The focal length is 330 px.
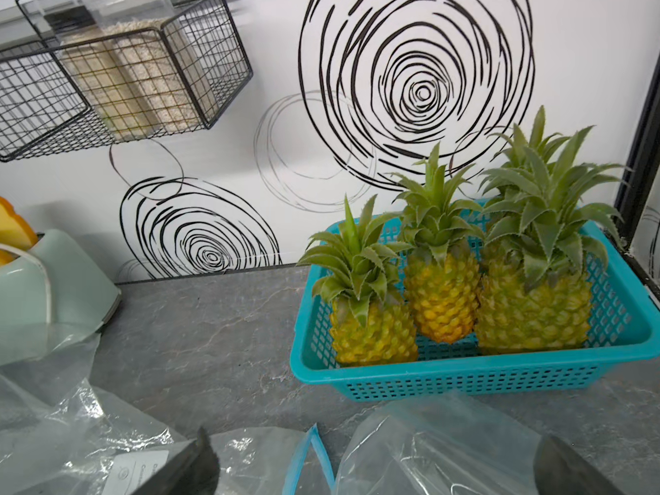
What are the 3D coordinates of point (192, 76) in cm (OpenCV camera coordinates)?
(-12.9, -15.4, 35.2)

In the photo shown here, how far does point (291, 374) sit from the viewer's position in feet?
1.520

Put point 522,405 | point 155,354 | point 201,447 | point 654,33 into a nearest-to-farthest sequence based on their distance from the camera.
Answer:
point 201,447, point 522,405, point 654,33, point 155,354

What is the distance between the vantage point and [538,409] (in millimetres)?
323

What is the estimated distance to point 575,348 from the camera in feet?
0.935

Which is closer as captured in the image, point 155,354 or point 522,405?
point 522,405

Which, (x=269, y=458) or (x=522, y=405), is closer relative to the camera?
(x=522, y=405)

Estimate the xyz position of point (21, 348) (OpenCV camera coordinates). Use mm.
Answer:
(-477, 151, 589)

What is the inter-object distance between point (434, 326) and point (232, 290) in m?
0.400

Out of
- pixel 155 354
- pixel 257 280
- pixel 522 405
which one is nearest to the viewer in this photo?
pixel 522 405

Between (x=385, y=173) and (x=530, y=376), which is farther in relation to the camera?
(x=385, y=173)

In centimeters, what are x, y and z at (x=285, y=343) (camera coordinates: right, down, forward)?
(-6.3, 13.7, 50.8)

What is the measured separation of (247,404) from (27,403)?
0.823 ft

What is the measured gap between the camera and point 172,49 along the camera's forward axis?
32.9cm

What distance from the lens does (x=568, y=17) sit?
37.8 centimetres

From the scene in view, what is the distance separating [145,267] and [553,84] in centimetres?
82.1

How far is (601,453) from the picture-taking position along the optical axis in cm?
27.7

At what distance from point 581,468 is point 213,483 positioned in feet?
0.315

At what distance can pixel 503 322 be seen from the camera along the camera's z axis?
0.301 m

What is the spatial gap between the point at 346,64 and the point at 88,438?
50.1 centimetres

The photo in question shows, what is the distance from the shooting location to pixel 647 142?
0.403 meters

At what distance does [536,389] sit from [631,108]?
386 mm

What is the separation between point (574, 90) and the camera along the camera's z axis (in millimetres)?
417
